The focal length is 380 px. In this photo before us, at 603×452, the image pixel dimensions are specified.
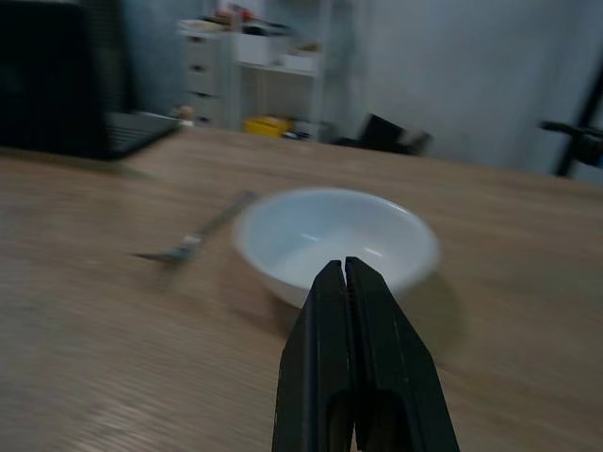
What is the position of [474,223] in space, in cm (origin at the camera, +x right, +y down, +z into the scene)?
(17.8, 0.1, 40.3)

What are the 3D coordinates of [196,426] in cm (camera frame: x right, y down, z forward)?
(-5.4, 10.3, 19.7)

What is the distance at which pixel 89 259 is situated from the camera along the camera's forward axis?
0.32m

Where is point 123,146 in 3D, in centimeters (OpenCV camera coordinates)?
(-24.4, -10.4, 53.0)

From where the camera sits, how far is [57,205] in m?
0.40

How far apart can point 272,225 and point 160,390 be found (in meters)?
0.14

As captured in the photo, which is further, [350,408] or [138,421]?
[138,421]

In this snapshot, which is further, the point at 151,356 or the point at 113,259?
the point at 113,259

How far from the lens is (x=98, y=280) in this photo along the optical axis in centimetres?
29.4

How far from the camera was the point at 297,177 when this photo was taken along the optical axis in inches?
19.03

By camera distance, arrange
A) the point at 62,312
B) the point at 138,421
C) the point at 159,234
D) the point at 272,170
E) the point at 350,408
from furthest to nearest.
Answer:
the point at 272,170, the point at 159,234, the point at 62,312, the point at 138,421, the point at 350,408

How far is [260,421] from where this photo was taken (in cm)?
20.0

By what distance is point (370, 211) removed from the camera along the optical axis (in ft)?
1.04

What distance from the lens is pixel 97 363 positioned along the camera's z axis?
8.92 inches

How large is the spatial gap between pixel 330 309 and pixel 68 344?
8.88 inches

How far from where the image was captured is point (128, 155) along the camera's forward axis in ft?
1.73

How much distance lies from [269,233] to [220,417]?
136mm

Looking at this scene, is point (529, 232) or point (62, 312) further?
point (529, 232)

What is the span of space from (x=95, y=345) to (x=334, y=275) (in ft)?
0.68

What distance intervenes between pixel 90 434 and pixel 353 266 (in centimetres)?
17.5

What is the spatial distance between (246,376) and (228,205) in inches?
8.48

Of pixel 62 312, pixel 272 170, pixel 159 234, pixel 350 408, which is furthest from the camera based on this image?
pixel 272 170

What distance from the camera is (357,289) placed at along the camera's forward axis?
3.39 inches
